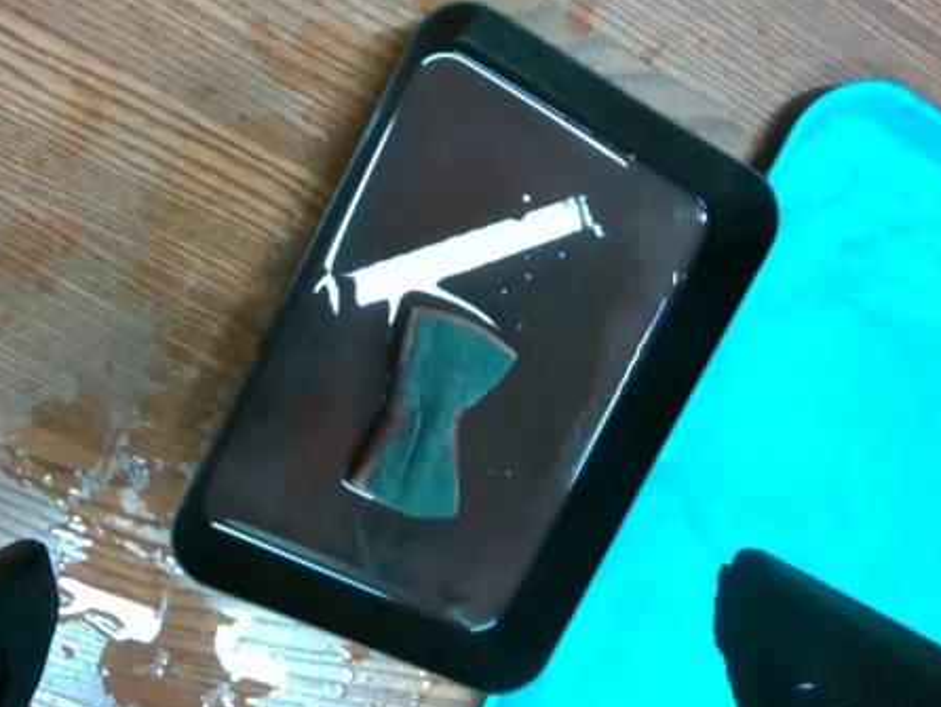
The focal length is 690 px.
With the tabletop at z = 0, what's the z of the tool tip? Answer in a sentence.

To bring its tips level with the tabletop, the hand must descend 235 mm.

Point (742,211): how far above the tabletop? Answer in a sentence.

Measured up from the tabletop, point (742,211) is at 27 mm.

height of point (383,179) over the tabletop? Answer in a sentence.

Relative to the tabletop, the height of point (383,179) is 0 mm.

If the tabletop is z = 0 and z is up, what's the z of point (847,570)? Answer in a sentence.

Relative to the tabletop, the height of point (847,570) is 0 mm.

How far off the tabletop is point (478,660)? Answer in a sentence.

Point (478,660) is 20 mm above the tabletop.

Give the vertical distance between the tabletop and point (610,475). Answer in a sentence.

Measured up from the tabletop, point (610,475) is at 18 mm.

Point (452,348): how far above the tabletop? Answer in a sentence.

Point (452,348) is 28 mm above the tabletop.

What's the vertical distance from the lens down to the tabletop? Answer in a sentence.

The camera is 324 mm above the tabletop.

